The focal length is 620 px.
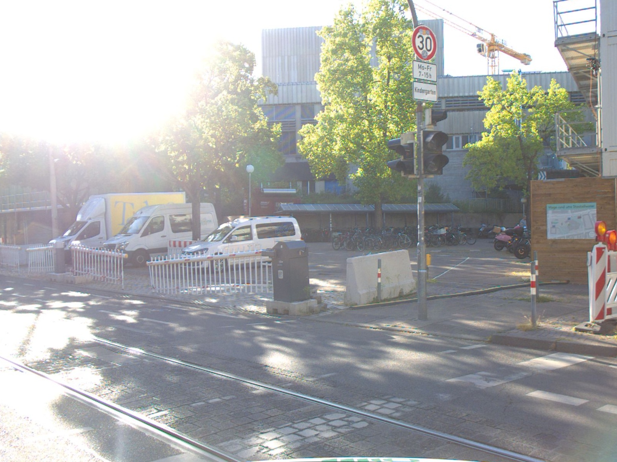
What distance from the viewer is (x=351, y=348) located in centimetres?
854

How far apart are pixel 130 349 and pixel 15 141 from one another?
27955 mm

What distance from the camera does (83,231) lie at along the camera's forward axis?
102 ft

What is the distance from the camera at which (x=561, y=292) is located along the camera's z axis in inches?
511

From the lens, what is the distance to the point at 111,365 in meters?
7.77

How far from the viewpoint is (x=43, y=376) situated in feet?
24.2

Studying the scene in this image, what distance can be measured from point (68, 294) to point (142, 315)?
6.46 metres

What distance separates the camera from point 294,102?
6483 centimetres

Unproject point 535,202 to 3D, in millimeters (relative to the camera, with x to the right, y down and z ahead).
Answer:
(5814, -706, 15694)

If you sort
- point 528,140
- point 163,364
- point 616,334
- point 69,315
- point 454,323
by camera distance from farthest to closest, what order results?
point 528,140, point 69,315, point 454,323, point 616,334, point 163,364

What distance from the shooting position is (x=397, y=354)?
8025mm

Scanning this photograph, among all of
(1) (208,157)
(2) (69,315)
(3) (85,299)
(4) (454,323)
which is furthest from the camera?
(1) (208,157)

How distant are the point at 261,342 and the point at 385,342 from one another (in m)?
1.82

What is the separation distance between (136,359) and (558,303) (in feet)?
25.5

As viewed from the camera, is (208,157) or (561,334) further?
(208,157)

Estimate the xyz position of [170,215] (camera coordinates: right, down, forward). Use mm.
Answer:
(-6112, -674, 27923)

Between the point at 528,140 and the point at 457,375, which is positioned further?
the point at 528,140

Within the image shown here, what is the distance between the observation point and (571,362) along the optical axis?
7184 millimetres

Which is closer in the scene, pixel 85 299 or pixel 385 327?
pixel 385 327

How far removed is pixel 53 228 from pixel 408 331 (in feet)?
104

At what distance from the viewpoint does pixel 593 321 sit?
8.79m

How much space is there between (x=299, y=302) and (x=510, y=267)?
963 centimetres

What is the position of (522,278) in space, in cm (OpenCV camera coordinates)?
(562, 118, 1612)
